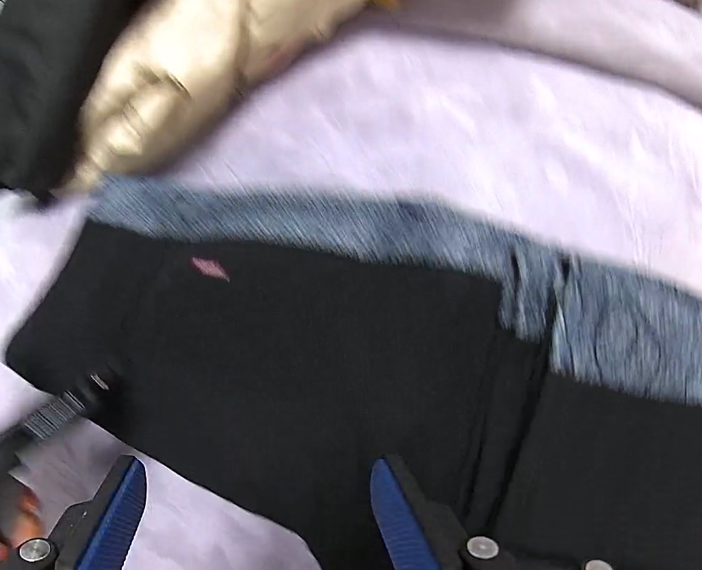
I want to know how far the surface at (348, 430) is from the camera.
around 0.217 meters

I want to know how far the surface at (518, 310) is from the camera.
around 0.212 meters

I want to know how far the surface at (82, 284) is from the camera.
around 0.296 meters

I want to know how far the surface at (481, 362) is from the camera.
around 0.208 meters

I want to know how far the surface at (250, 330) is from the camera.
around 0.257 meters

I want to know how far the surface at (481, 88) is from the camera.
around 0.286 meters

